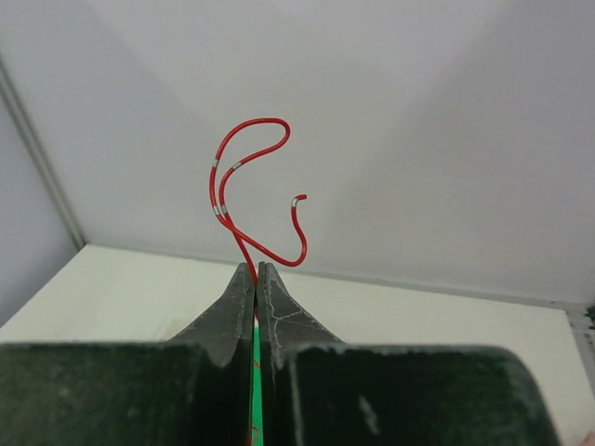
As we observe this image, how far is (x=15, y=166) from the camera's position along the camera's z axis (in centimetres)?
86.5

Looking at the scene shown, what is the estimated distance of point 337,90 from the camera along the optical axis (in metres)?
0.676

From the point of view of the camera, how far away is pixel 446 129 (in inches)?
26.51

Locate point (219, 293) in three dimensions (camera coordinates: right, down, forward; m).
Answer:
(-0.171, 0.153, 0.866)

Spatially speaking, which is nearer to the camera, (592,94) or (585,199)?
(592,94)

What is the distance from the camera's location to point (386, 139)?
70.7 cm

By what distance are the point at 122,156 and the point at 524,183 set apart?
2.582ft

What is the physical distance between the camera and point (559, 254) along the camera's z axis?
2.481ft

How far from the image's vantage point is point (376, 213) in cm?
79.5

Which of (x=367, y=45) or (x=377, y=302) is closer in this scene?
(x=367, y=45)

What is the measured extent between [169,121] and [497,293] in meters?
0.736

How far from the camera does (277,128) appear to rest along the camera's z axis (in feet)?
2.423

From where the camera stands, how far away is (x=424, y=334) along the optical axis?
2.478 feet

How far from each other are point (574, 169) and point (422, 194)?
22.4 centimetres

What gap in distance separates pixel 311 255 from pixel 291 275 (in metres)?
0.064

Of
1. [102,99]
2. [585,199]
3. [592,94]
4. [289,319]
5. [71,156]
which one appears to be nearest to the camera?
[289,319]

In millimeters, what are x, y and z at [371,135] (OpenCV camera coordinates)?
(125, -152, 708)

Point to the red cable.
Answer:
[215,190]
